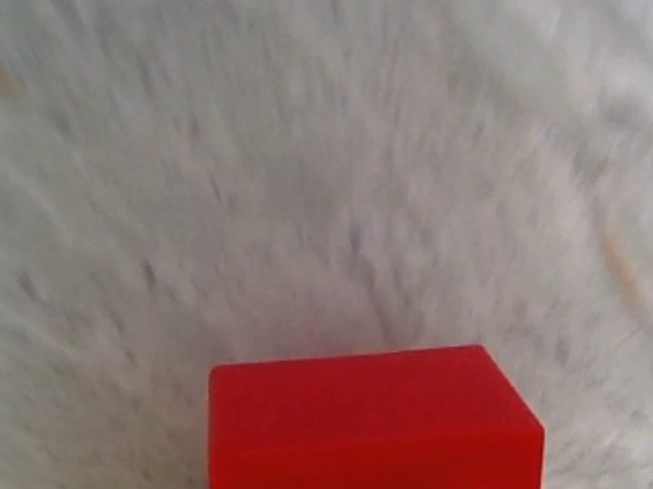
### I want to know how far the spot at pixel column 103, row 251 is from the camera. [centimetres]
~9.4 cm

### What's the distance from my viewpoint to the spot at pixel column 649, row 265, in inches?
~4.4 in

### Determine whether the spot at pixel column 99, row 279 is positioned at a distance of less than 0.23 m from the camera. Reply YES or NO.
YES

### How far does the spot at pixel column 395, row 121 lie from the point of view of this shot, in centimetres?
~9.8 cm

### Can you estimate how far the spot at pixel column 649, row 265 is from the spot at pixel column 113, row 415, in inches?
~3.0 in

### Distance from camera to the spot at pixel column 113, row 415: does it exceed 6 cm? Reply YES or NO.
YES

